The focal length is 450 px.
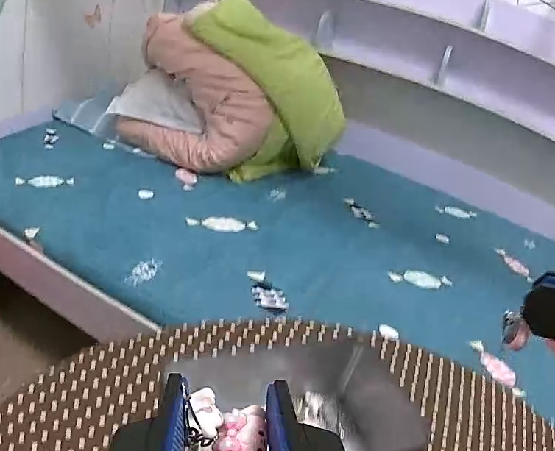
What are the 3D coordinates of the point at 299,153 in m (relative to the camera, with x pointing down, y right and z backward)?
(-0.225, 0.072, -1.397)

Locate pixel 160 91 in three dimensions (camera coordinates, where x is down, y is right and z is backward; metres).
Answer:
(-0.434, -0.363, -1.365)

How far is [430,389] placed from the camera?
363 mm

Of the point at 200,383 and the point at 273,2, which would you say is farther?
the point at 273,2

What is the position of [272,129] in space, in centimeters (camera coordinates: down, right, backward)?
(-28.5, -1.1, -131.7)

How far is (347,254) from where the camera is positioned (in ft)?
3.633

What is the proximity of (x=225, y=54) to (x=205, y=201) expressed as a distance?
1.492 ft

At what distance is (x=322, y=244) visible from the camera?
1.116 metres

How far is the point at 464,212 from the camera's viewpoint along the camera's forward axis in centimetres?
152.8

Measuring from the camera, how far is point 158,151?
4.458 feet

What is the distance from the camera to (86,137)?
1.414 metres

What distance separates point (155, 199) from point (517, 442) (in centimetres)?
101.5

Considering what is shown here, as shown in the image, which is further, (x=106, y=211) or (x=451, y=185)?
(x=451, y=185)

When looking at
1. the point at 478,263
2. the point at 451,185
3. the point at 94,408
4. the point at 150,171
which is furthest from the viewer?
the point at 451,185

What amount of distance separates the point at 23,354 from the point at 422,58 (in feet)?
5.292

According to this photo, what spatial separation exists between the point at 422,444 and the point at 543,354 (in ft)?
2.842

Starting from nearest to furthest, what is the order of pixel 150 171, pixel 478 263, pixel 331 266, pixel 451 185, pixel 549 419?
pixel 549 419, pixel 331 266, pixel 478 263, pixel 150 171, pixel 451 185

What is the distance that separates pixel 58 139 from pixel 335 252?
969 mm

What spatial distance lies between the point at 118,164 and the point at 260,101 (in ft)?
1.504

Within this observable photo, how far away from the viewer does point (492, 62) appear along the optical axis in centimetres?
137.8

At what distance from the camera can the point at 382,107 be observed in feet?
5.408

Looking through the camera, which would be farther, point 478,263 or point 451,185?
point 451,185

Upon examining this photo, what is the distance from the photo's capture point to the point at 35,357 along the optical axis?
3.604ft
